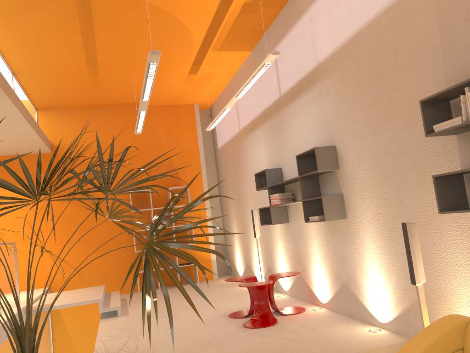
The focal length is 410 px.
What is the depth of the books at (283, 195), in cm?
552.7
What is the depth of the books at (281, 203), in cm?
551.2
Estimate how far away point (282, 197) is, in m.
5.514
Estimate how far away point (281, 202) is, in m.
5.514
